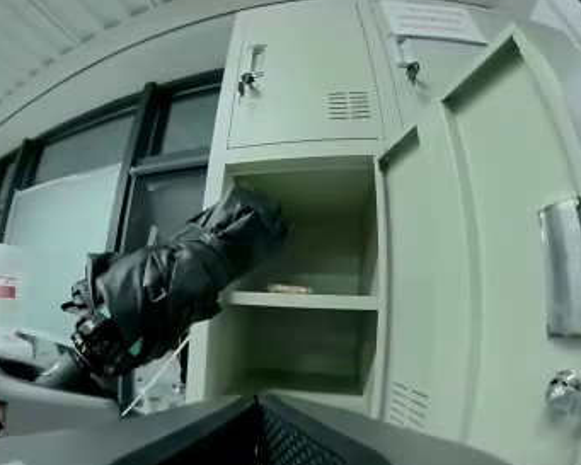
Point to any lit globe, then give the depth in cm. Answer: no lit globe visible
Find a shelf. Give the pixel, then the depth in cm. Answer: (x=297, y=300), 39.1 cm
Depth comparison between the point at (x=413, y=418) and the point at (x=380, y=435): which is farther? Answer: the point at (x=413, y=418)
